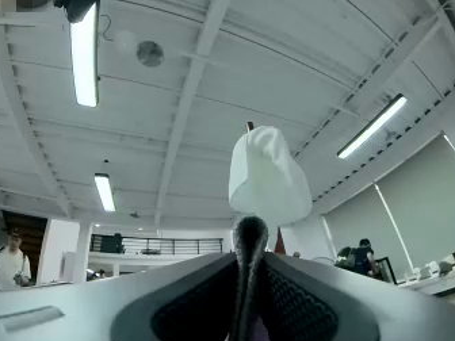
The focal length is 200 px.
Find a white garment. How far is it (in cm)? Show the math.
Location: (268, 176)
Endpoints: (229, 200), (297, 163)
Apparent size = sqrt((297 - 229)**2 + (200 - 163)**2) = 77 px
Actual size ~ 21.1 cm
Distance = focal length * actual size / apparent size = 200 * 21.1 / 77 = 54.8 cm
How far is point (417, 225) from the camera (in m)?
3.04
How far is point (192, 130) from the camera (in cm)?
239.2
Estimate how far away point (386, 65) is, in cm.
197.1
